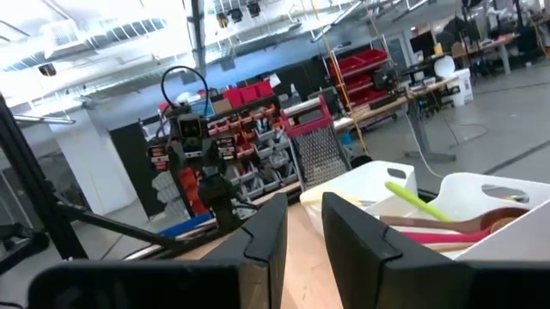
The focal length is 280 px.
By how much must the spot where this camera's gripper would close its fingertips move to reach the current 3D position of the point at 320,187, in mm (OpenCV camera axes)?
(80, 46, 463)

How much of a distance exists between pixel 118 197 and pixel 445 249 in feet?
15.845

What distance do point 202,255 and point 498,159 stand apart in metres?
2.606

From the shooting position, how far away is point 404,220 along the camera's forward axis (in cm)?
35.5

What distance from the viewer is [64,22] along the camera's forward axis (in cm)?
317.4

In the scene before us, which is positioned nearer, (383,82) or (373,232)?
(373,232)

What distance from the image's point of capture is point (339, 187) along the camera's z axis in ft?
1.889

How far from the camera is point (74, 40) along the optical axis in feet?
10.508

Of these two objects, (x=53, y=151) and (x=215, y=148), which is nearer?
(x=215, y=148)

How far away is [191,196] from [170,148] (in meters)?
2.016

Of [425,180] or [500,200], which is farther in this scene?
[425,180]

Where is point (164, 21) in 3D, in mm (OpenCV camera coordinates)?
(-1386, -1684, 3433)

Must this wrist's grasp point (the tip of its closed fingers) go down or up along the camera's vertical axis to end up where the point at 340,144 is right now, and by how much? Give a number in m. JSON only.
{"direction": "up", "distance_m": 0.046}

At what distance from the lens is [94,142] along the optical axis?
4.231 metres

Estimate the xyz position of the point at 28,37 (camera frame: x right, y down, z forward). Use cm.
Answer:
(-280.5, -135.0, 312.4)

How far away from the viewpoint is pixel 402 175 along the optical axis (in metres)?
0.530

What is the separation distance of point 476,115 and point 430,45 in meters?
1.245

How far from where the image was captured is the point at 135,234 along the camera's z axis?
26.68 inches

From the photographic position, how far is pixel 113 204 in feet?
14.146

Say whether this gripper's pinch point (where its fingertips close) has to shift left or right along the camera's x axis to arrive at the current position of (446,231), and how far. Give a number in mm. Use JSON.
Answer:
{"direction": "right", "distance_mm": 203}

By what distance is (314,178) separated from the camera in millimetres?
670

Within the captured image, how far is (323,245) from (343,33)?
4.717 metres

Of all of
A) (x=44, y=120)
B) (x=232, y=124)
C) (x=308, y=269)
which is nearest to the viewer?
(x=308, y=269)

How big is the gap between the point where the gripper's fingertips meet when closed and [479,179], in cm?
38.7

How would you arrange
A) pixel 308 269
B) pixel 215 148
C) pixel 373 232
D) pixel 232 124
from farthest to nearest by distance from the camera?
pixel 232 124 → pixel 215 148 → pixel 308 269 → pixel 373 232

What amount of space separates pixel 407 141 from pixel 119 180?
4.269m

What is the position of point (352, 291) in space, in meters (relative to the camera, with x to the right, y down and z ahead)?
(0.021, 0.036, 0.074)
